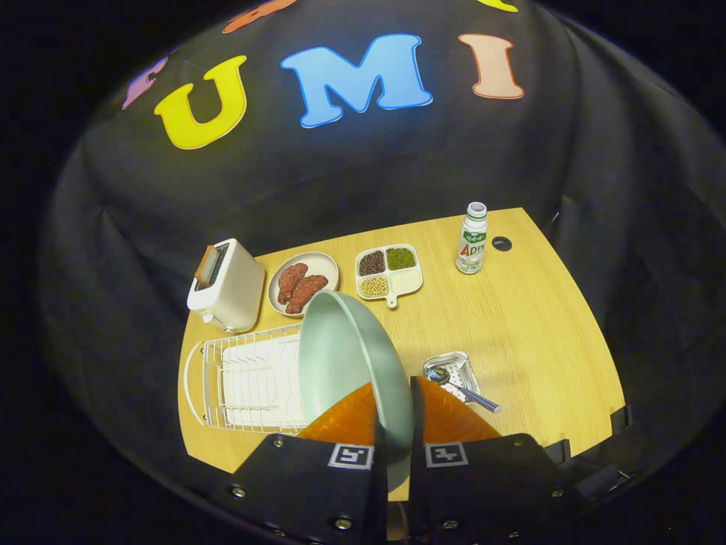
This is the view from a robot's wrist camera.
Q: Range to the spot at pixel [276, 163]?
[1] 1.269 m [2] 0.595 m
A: 2
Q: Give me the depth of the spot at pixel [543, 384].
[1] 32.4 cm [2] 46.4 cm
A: 1
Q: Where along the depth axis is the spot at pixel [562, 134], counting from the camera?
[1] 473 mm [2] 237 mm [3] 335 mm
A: 1
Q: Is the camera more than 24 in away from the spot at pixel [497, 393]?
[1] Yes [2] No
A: 2
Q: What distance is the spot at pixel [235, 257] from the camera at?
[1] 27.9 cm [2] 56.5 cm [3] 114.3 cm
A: 2
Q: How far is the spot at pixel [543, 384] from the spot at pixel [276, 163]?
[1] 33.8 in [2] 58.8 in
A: 1
